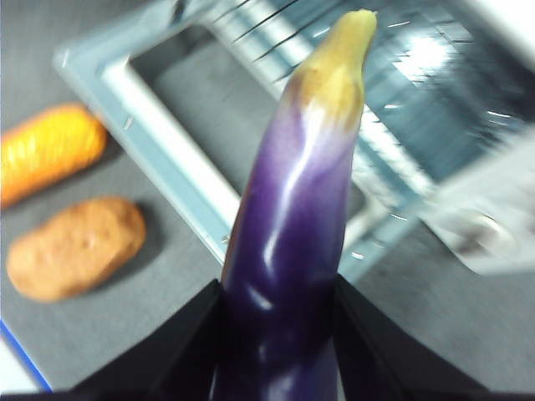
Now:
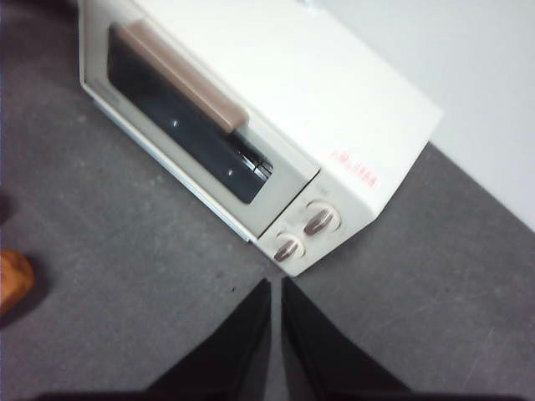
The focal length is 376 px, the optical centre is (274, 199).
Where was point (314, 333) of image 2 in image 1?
on the gripper
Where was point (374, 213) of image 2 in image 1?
out of view
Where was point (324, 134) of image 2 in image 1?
out of view
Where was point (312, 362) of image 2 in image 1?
on the gripper
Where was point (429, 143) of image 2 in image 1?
out of view
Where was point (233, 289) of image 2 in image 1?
[383, 274]
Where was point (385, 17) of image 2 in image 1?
out of view
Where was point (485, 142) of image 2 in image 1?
out of view
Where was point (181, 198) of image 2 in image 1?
hidden
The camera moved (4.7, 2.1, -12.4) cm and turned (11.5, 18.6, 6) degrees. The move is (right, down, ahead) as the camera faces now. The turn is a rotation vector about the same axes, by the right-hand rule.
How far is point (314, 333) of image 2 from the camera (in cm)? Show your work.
In image 1: it moves with the camera, so can't triangulate
Depth by eye ≈ 8.4 cm
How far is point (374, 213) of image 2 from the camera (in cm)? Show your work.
In image 1: out of view, so can't triangulate
Depth by eye ≈ 32.2 cm
